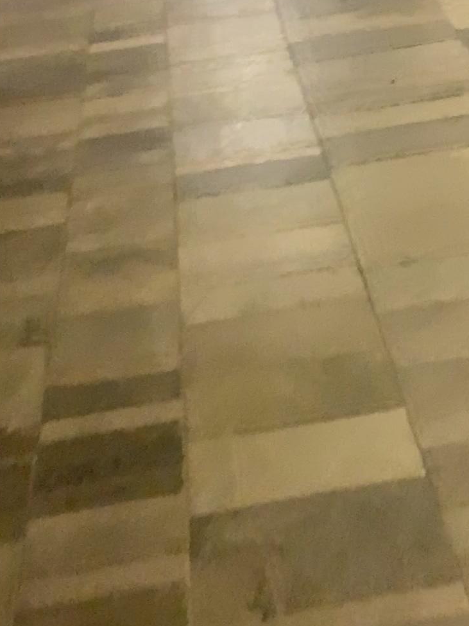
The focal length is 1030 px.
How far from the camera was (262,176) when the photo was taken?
2964 millimetres

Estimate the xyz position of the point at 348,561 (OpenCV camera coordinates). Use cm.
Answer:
(20, 43, 177)

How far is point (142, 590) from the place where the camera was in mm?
1799

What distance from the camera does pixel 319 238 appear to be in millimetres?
2647

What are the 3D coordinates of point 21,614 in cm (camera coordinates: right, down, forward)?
(-36, 51, 180)

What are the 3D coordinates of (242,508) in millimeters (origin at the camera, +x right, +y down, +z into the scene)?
(16, 360, 1914)

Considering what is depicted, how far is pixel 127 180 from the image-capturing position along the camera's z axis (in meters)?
3.05

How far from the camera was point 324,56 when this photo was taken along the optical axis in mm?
3619

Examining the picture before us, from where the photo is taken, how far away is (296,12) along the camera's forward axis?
402cm

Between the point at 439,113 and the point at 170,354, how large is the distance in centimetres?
132

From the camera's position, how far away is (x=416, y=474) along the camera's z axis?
1.92m

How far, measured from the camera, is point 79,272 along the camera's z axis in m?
2.68

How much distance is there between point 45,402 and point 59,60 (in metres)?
2.05

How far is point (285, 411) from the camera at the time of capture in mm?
2116
